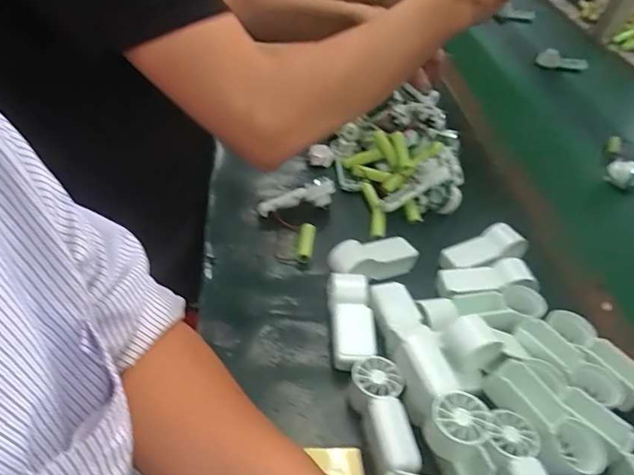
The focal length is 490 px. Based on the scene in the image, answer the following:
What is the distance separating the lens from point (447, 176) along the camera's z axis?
1.967 feet

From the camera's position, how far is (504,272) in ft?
1.665

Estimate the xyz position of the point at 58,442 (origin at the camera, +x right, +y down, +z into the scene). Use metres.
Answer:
(-0.138, 0.109, 0.250)

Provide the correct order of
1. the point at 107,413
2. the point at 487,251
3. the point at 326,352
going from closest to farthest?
the point at 107,413, the point at 326,352, the point at 487,251

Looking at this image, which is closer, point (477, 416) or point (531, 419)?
point (477, 416)

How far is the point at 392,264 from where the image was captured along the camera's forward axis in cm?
51.4

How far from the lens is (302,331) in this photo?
466 mm

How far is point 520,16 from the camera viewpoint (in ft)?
4.069

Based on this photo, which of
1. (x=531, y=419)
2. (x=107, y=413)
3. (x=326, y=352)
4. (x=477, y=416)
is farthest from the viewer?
(x=326, y=352)

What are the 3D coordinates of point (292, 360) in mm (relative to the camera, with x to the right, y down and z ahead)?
(-23, 110, 440)

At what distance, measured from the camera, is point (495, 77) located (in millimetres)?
1145

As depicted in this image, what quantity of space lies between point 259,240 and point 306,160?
0.536 feet

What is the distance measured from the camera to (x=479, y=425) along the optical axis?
1.149 ft

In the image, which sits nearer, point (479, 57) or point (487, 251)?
point (487, 251)

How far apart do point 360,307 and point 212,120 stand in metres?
0.215

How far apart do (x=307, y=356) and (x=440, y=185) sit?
27.6cm

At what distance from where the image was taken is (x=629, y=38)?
4.067ft

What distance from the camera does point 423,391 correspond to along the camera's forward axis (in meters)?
0.372

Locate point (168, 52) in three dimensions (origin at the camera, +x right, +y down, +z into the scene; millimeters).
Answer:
(-121, -151, 394)

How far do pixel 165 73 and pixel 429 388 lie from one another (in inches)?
12.95

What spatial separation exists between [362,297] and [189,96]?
23.8 cm

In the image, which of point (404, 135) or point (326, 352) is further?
point (404, 135)

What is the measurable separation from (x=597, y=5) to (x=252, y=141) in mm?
1369
